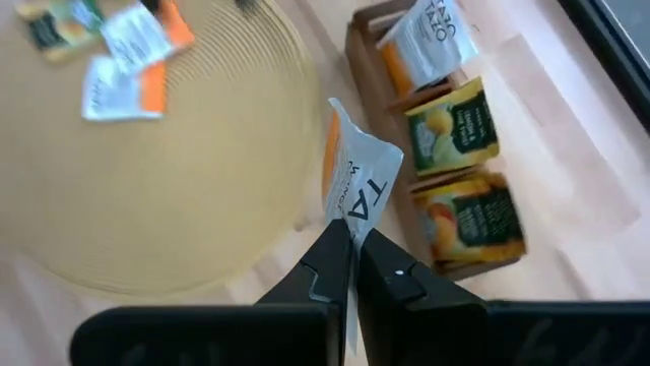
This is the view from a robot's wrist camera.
**Question:** how far is the white-and-orange sachet located at column 358, row 183 from the spot at pixel column 634, row 132 in real life
I need it in centimetres. Roughly is fine. Reply in plain English.
**Answer:** Just about 39 cm.

**Question:** Measure how far the wooden box located at column 407, row 207 and the spot at pixel column 501, row 18 are from each other. I need it in centimetres. Roughly is fine. Reply in plain English.
**Answer:** I'd say 23 cm.

**Question:** Going by depth from the camera, is the white-and-orange sachet located at column 358, row 183 the nearer one relative to the wooden box located at column 407, row 207? Return a boolean.
**Answer:** True

**Question:** How far is it from the spot at pixel column 169, row 140 over to the spot at pixel column 189, row 55 (centimetres)? Roughly is fine. Reply in plain English.
**Answer:** That's roughly 9 cm.

**Question:** what is distance of the spot at pixel column 501, row 18 to the camera
I need it in centimetres. Roughly is fine. Reply in plain English.
**Answer:** Maybe 34 cm.

**Question:** Estimate the distance between the camera and the spot at pixel column 383, row 299. I need it in centimetres. Roughly is fine. Reply in plain English.
**Answer:** About 7 cm from the camera.

**Question:** How much is the distance from the spot at pixel column 630, row 35 to the spot at pixel column 565, row 125 (centimetres)? Roughly is fine. Reply in plain English.
**Answer:** approx 10 cm

**Question:** what is distance of the spot at pixel column 630, row 35 to the camera
I need it in centimetres. Roughly is fine. Reply in plain English.
**Answer:** I'd say 32 cm.

